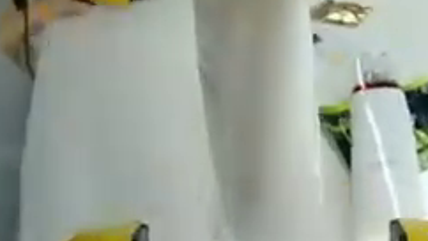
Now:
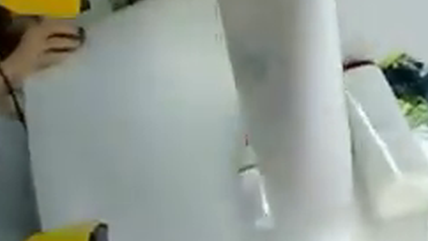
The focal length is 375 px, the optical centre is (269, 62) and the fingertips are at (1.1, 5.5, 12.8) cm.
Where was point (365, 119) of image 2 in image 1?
[380, 150]
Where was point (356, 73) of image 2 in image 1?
[378, 94]
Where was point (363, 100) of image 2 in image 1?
[381, 126]
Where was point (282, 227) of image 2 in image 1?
out of view
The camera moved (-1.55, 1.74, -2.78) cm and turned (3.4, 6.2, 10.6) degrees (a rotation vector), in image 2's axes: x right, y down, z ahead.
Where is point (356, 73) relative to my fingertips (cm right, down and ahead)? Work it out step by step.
In image 1: (378, 94)
Lens distortion: small
With the camera's turn undone = (378, 94) rotated by (-3.4, -6.2, -10.6) degrees = (342, 99)
Disparity in y = 99 - 73 = 26 px
Pixels from centre = 99 - 62 = 37 px
Depth = (focal length * move down - pixels from centre * move ahead) / disparity = (375 * 1.74 - 37 * (-2.78)) / 26 = (652.5 - (-102.86)) / 26 = 755.36 / 26 = 29.1 cm
Right of the camera: about 6.9 cm
Down from the camera: about 0.8 cm
From the fingertips = (right, down, depth) - fingertips = (6.9, 0.8, 29.1) - (1.1, 5.5, 12.8) = (5.8, -4.7, 16.3) cm
Between the fingers? no
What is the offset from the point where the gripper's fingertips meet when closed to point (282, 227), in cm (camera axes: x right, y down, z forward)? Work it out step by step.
In image 1: out of view, so can't triangulate
Estimated depth: about 16.2 cm
Right of the camera: about 0.6 cm
Down from the camera: about 7.6 cm
From the fingertips = (right, down, depth) - fingertips = (0.6, 7.6, 16.2) - (1.1, 5.5, 12.8) = (-0.5, 2.1, 3.4) cm
Between the fingers? no
